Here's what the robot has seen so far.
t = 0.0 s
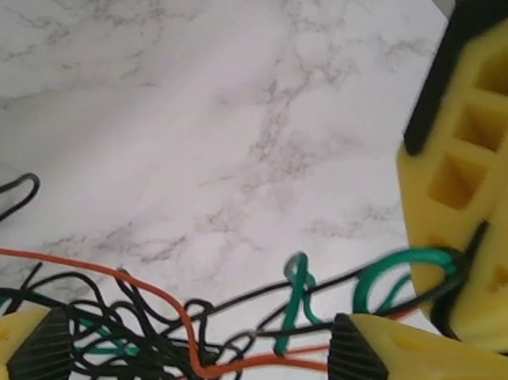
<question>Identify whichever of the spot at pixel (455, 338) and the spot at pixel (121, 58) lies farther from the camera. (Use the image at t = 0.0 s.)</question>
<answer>the spot at pixel (121, 58)</answer>
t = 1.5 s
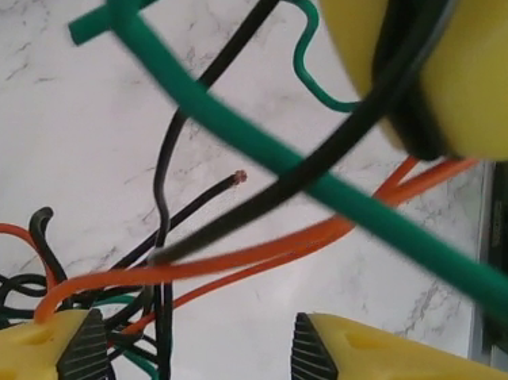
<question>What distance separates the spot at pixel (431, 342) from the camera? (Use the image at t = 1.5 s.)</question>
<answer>31.6 cm</answer>
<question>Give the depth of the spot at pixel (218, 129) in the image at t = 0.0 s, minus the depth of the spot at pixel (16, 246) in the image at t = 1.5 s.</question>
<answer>11.3 cm</answer>
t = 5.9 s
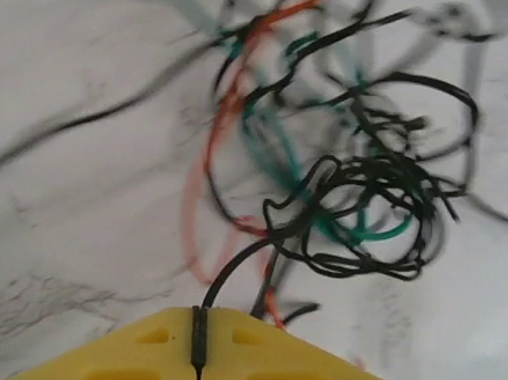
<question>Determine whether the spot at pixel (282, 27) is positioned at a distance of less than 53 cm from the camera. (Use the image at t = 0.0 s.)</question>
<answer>yes</answer>
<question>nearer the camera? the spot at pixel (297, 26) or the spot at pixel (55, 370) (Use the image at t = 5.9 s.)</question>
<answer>the spot at pixel (55, 370)</answer>
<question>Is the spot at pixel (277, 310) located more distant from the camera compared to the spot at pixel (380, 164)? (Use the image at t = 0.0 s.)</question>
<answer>no</answer>
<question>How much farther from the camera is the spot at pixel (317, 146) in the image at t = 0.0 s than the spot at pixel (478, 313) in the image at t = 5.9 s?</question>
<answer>14.4 cm</answer>
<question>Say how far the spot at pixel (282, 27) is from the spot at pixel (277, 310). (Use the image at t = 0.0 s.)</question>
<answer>22.0 cm</answer>
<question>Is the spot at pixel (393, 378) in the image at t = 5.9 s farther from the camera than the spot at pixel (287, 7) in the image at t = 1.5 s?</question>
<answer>no</answer>
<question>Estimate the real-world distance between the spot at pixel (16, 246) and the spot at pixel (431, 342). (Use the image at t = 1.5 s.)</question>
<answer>23.4 cm</answer>
